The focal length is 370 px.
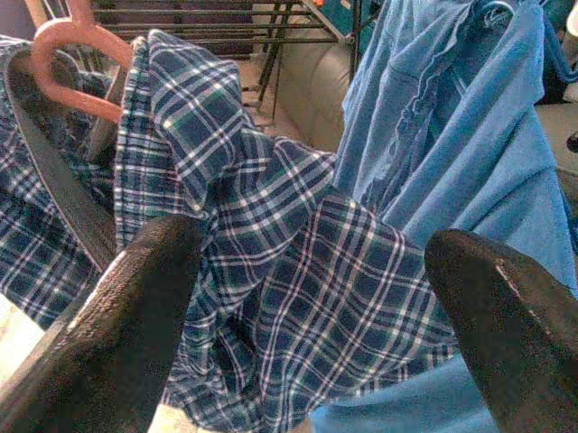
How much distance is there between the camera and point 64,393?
52 millimetres

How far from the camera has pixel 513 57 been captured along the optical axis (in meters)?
0.232

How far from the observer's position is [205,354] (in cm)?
17.7

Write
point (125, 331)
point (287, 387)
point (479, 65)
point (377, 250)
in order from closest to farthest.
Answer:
point (125, 331) → point (377, 250) → point (287, 387) → point (479, 65)

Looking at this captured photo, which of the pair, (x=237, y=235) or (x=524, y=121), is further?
(x=524, y=121)

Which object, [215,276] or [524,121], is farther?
[524,121]

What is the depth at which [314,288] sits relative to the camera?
0.599 feet

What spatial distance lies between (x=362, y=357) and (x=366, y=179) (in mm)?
275

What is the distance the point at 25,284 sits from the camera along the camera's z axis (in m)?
0.203

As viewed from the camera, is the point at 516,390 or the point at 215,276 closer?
the point at 516,390

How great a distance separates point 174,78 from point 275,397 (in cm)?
17.0

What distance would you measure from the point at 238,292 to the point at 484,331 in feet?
0.342

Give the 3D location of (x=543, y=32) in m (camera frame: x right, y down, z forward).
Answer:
(0.150, -0.111, 0.220)

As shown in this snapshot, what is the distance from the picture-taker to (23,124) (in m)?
0.153

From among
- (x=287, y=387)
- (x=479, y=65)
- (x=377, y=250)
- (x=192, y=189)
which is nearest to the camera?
(x=192, y=189)

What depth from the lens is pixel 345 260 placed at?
0.564ft

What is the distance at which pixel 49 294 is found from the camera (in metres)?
0.206

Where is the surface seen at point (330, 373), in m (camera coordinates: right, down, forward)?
(0.020, 0.083, 0.196)

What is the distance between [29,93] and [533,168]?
286 millimetres

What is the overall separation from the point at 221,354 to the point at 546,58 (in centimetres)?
26.8

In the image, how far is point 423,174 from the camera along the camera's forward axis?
309 mm

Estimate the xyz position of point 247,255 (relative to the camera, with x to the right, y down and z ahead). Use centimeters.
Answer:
(-1.9, 1.6, 15.2)

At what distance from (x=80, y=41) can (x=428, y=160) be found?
0.253 metres
